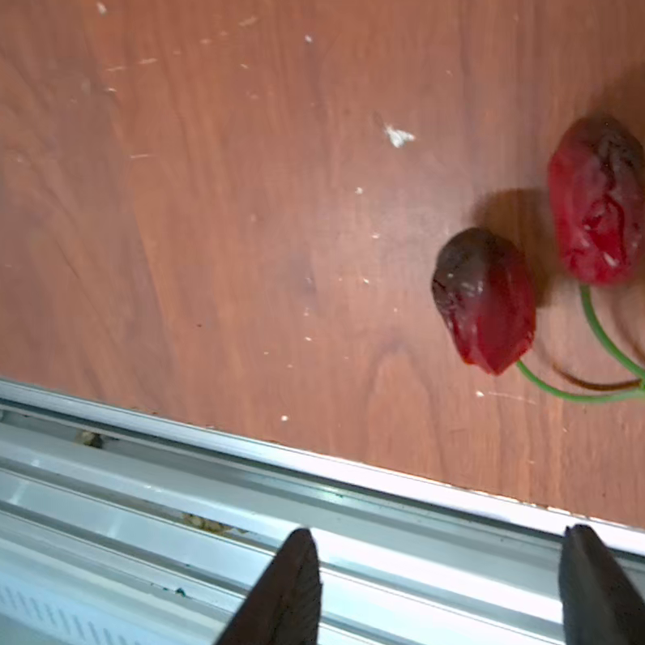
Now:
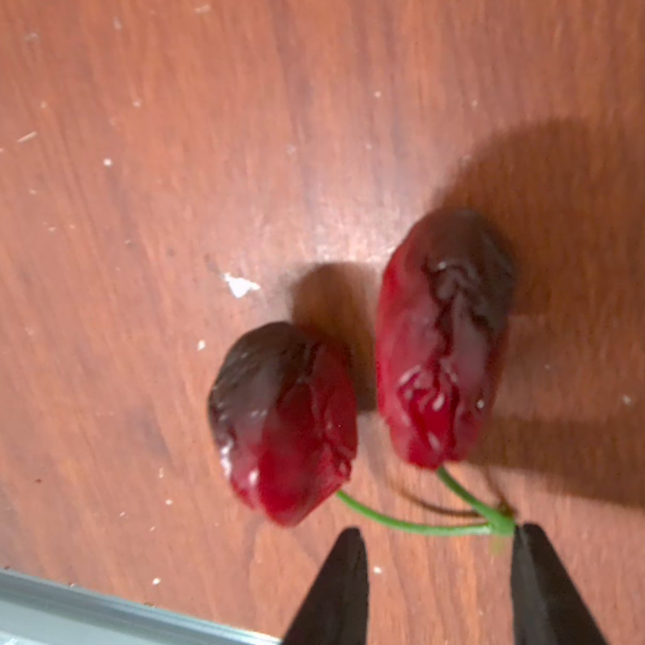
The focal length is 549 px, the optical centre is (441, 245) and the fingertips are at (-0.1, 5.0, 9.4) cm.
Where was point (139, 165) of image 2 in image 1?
[333, 41]
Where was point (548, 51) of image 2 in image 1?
out of view
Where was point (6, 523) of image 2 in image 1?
[162, 369]
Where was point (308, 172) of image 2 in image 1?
[464, 40]
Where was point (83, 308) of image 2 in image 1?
[266, 164]
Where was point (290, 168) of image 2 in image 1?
[451, 37]
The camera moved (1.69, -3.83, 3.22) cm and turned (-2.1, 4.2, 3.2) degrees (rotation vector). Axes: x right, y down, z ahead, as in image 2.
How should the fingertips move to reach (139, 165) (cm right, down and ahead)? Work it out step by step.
In image 1: (333, 41)
Lens distortion: small, but non-square pixels can throw off triangulation
Depth ~ 10.5 cm
Right of the camera = (x - centre x) * depth / focal length = (139 - 441) * 10.5 / 549 = -5.8 cm
Down from the camera = (y - centre y) * depth / focal length = (165 - 245) * 10.5 / 549 = -1.5 cm
Offset = (right, down, depth) - fingertips = (-5.8, -1.5, 10.5) - (-0.1, 5.0, 9.4) = (-5.7, -6.5, 1.1) cm
Between the fingers? no
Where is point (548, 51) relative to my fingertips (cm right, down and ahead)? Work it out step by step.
In image 1: out of view, so can't triangulate
Depth ~ 7.8 cm
Right of the camera = (x - centre x) * depth / focal length = (548 - 441) * 7.8 / 549 = 1.5 cm
Down from the camera = (y - centre y) * depth / focal length = (51 - 245) * 7.8 / 549 = -2.8 cm
Offset = (right, down, depth) - fingertips = (1.5, -2.8, 7.8) - (-0.1, 5.0, 9.4) = (1.6, -7.8, -1.6) cm
Between the fingers? no
